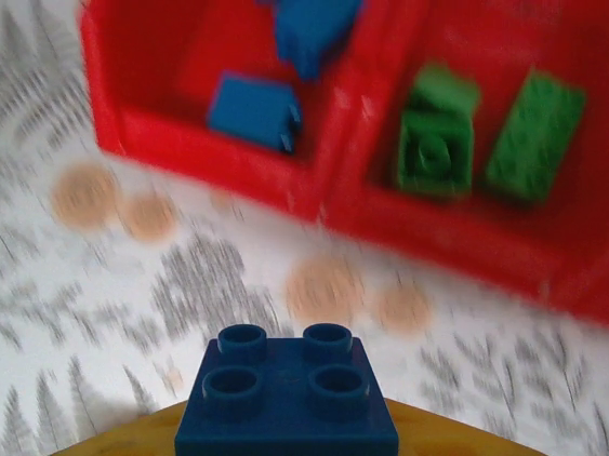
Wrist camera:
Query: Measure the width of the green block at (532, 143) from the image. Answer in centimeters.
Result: 3.1 cm
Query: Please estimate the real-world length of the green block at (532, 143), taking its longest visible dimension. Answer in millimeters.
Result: 64 mm
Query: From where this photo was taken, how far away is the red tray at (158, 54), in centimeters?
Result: 21.9 cm
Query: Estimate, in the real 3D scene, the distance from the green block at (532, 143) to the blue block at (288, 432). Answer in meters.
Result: 0.207 m
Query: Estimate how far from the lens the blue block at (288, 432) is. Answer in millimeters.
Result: 65 mm
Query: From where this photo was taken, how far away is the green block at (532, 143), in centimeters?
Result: 20.7 cm
